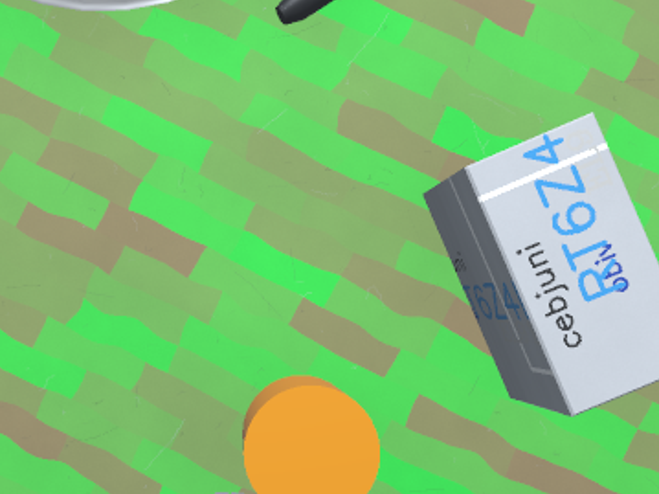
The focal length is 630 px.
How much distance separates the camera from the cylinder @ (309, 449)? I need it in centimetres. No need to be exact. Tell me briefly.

It's roughly 21 centimetres from the lens.

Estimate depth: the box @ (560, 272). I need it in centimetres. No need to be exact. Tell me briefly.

Maybe 22 centimetres.

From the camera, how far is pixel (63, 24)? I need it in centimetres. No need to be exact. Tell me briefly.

25 centimetres, roughly.

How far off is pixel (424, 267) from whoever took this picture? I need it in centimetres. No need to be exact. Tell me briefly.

Pixel (424, 267) sits about 26 centimetres away.

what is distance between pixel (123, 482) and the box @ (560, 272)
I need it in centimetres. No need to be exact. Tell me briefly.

18 centimetres

